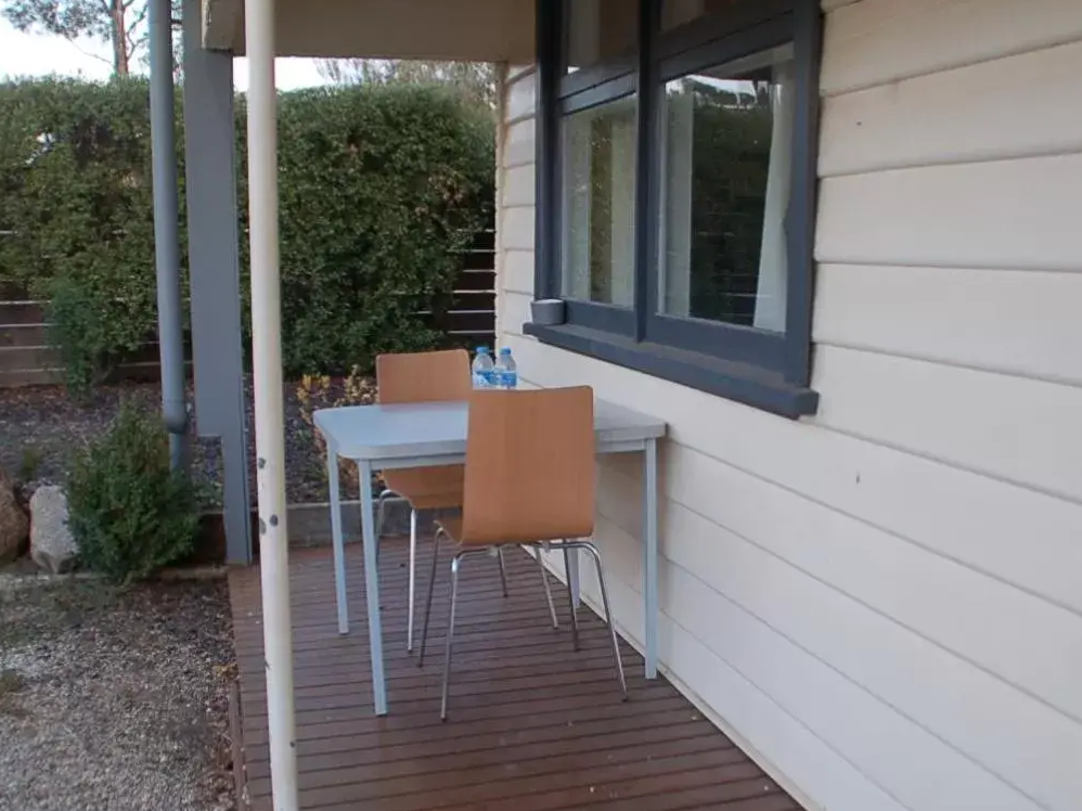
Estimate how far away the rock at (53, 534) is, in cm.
445.7
